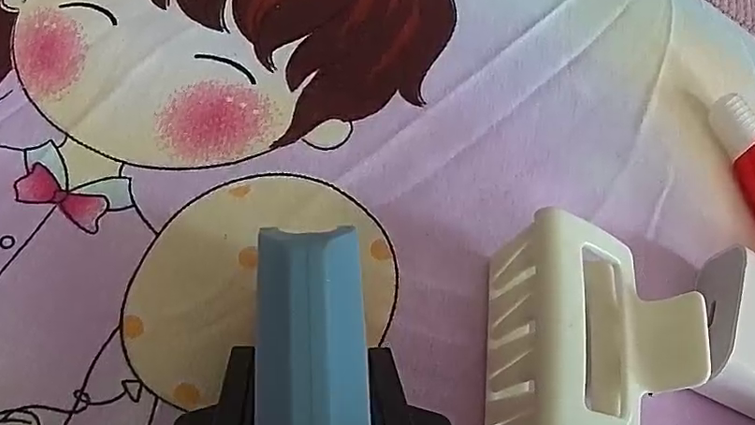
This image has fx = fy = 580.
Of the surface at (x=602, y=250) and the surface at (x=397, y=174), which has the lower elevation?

It's the surface at (x=397, y=174).

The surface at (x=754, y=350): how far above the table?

It's 0.022 m up.

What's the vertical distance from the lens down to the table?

The camera is at 0.122 m.

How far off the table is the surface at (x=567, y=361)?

It's 0.028 m up.

